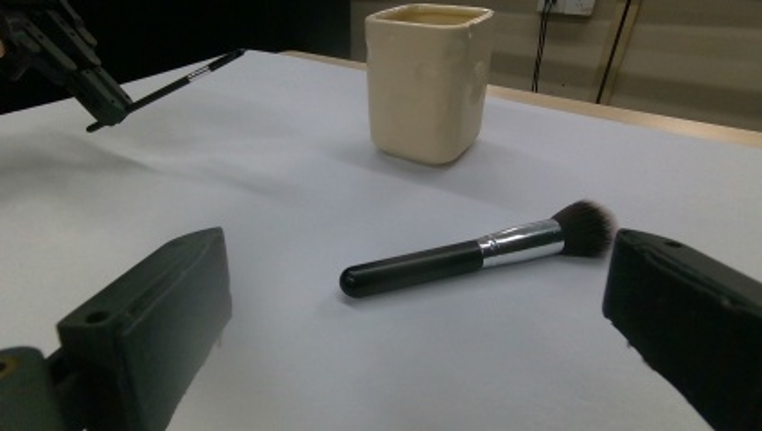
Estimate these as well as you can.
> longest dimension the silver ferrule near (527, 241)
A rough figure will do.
Approx. 5 cm
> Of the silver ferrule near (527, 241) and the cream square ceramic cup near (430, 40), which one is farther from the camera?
The cream square ceramic cup
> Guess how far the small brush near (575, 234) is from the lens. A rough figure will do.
Approx. 22 cm
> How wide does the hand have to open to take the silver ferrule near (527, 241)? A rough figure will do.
Approx. 2 cm
